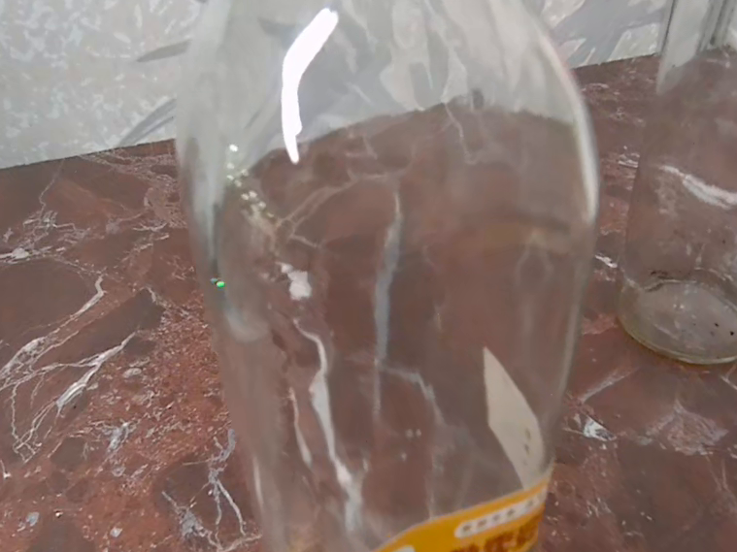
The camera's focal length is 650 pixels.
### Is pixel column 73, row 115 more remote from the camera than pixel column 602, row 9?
no

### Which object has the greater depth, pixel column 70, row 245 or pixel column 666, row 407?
pixel column 70, row 245

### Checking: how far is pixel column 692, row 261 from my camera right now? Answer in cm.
29.4

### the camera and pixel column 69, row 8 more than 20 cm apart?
yes

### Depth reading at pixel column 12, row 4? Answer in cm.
52.9

